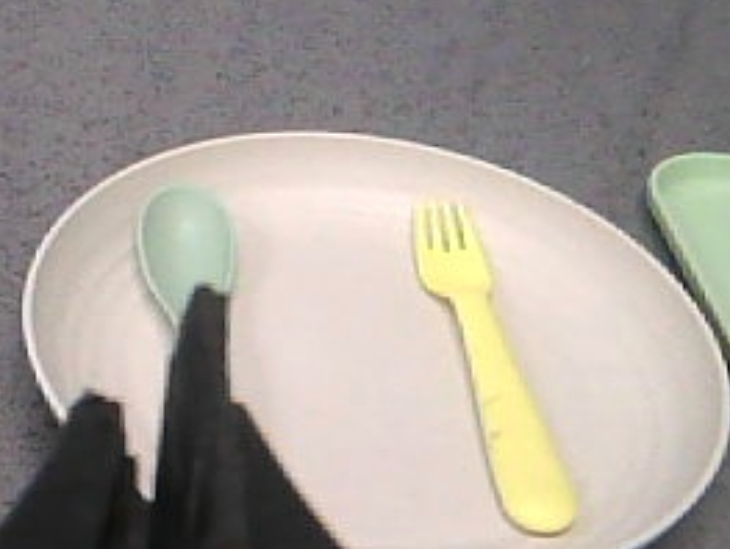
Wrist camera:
more remote of point [176, 45] and point [73, 353]:
point [176, 45]
real distance point [670, 289] to point [176, 45] (inches):
11
distance from camera to point [209, 483] (inches):
4
point [414, 120] observed depth (inches):
24
point [670, 289] range from camera (inches):
19
point [209, 483] to point [414, 120] straight line (inches):
20
